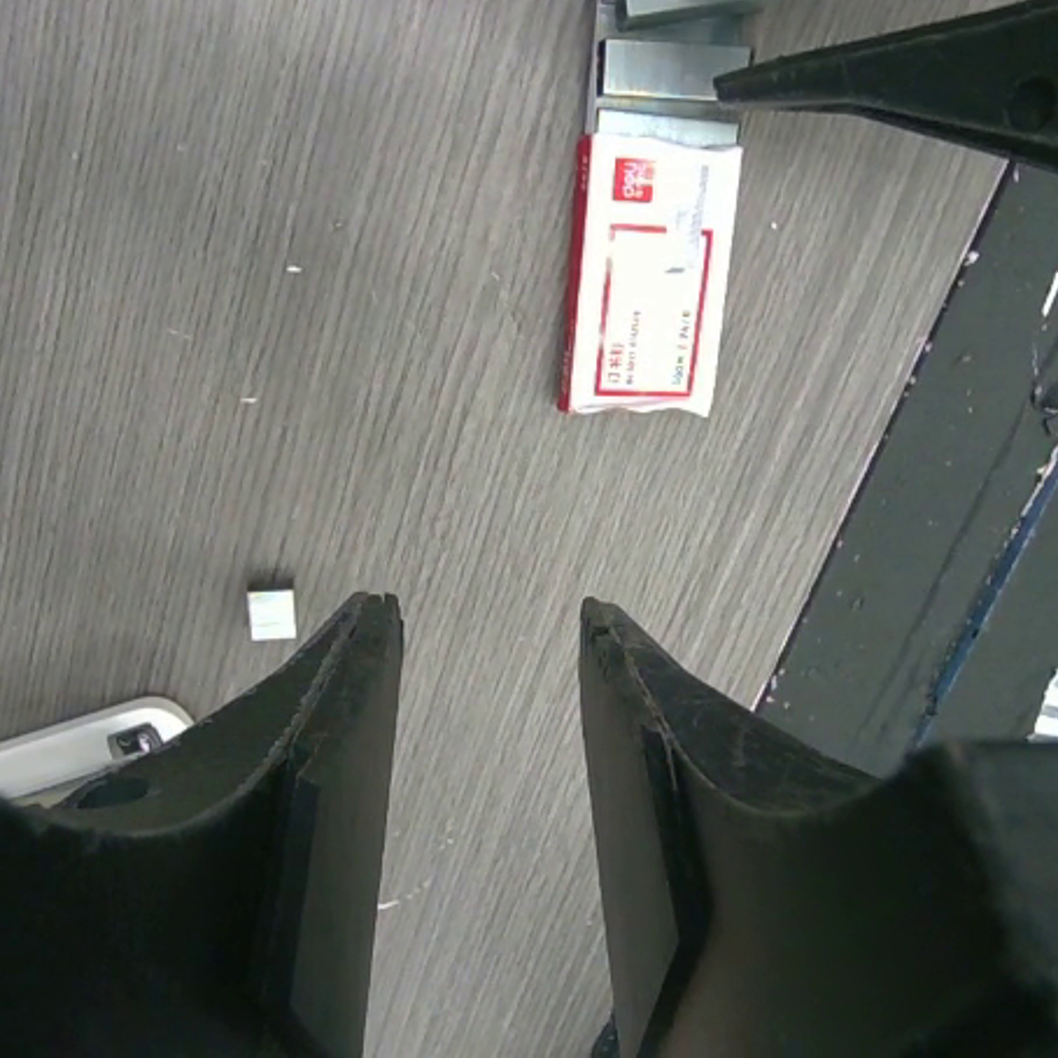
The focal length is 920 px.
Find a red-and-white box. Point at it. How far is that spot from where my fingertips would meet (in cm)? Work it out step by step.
Where the fingertips would meet: pixel (484, 616), depth ~ 14.9 cm
Red-and-white box: pixel (656, 201), depth ~ 22.0 cm
Forward = object depth - fingertip depth = 22.0 - 14.9 = 7.1 cm
Right of the fingertips ~ 4.0 cm
Down from the fingertips ~ -9.1 cm
Straight-line distance = sqrt(forward**2 + right**2 + down**2) = sqrt(7.1**2 + 4.0**2 + (-9.1)**2) = 12.2 cm
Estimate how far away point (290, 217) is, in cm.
21.8
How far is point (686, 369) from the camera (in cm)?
23.6
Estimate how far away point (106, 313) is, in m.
0.218
